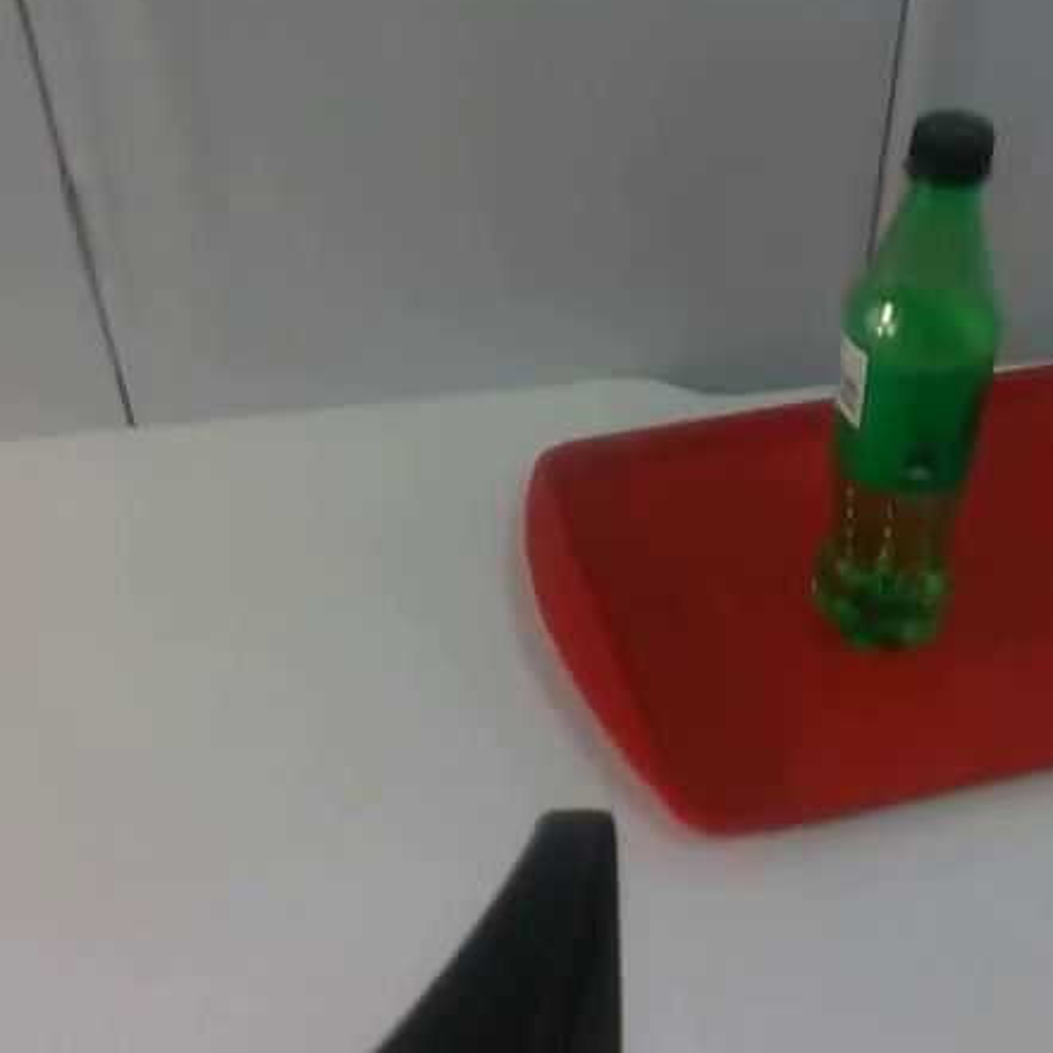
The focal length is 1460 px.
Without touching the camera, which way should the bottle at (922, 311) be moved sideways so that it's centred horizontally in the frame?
left
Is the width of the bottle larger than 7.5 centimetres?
No.
